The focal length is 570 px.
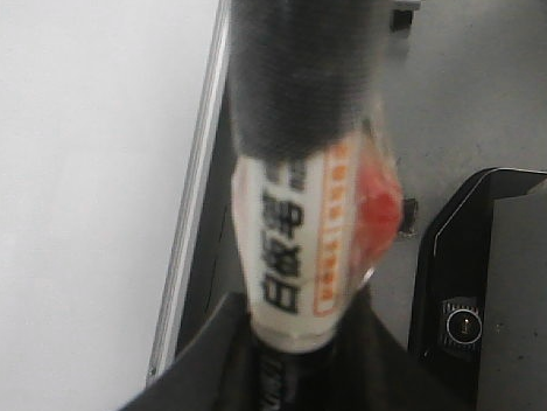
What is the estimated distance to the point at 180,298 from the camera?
14.76 inches

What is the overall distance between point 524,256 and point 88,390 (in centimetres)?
55.3

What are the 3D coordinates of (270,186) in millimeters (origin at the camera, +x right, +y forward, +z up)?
(0, 82, 3)

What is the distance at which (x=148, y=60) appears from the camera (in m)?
0.36

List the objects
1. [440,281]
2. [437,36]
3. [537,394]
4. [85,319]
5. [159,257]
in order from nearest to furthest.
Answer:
[85,319] < [159,257] < [537,394] < [440,281] < [437,36]

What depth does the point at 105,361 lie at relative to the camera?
0.35m

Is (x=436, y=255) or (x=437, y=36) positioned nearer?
(x=436, y=255)

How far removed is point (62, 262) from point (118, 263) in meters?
0.03

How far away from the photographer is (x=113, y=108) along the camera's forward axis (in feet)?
1.13

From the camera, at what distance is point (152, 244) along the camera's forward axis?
366 mm

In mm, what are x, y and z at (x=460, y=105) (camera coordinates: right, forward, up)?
(357, 1085, 191)

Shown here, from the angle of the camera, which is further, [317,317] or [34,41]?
[34,41]

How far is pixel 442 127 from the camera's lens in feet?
3.55

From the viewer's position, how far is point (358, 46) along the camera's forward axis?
0.07 m

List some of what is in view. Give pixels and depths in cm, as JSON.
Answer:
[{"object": "marker", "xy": [302, 232], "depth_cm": 8.5}]

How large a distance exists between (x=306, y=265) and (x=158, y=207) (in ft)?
0.95

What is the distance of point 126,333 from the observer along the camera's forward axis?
1.182ft

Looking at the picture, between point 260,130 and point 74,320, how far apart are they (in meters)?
0.29
